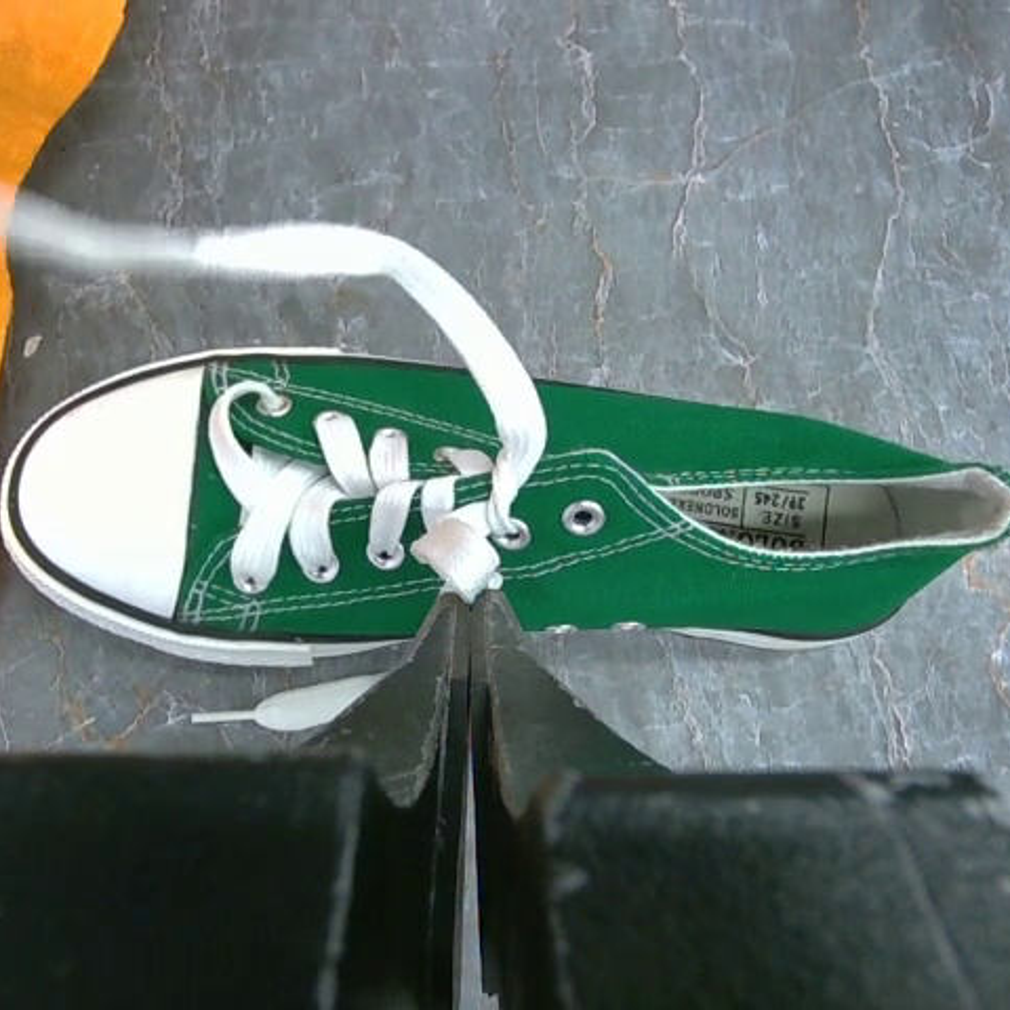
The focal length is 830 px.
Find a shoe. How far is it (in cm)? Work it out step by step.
Position in the image: (213, 503)
Opposite edges: (19, 445), (895, 445)
Span in pixels = 895 - 19 = 876 px
Physical span ~ 23.2 cm
Depth = focal length * physical span / span in pixels = 830 * 23.2 / 876 = 22.0 cm
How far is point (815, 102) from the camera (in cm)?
29.6
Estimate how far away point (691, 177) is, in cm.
28.8
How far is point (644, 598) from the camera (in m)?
0.21
